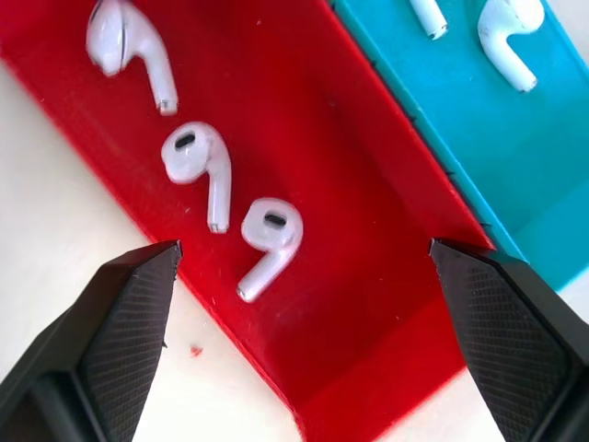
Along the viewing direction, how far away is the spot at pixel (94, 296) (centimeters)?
around 6.5 cm
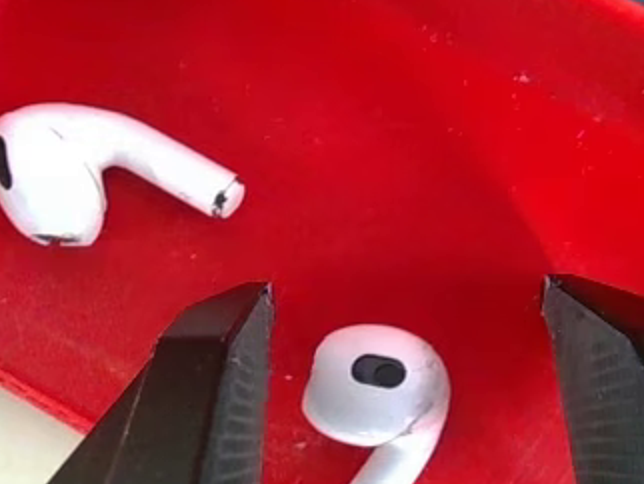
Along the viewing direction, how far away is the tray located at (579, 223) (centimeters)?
around 10.9 cm
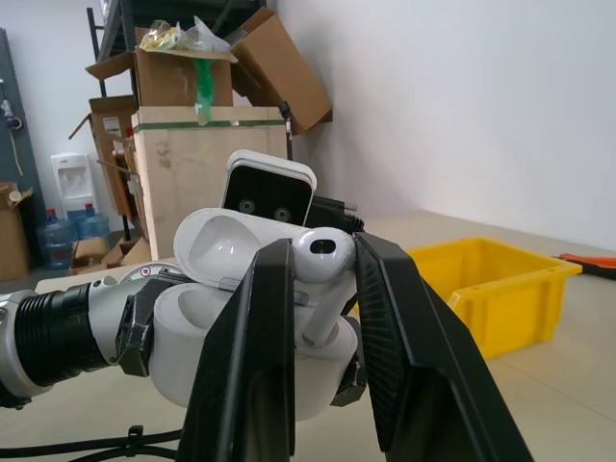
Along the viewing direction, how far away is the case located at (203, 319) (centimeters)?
around 11.1 cm
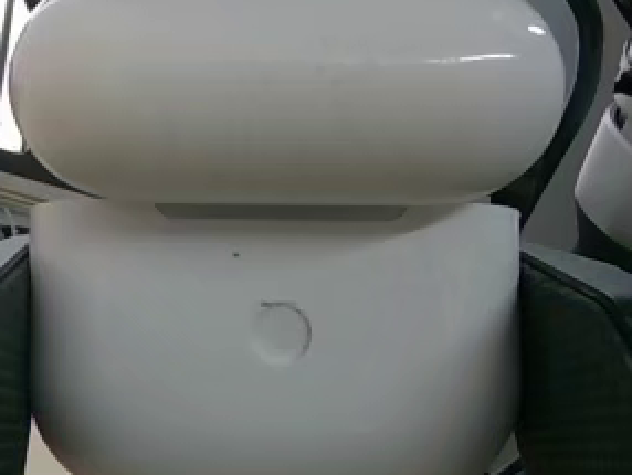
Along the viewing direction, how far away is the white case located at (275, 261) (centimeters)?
around 8.7 cm
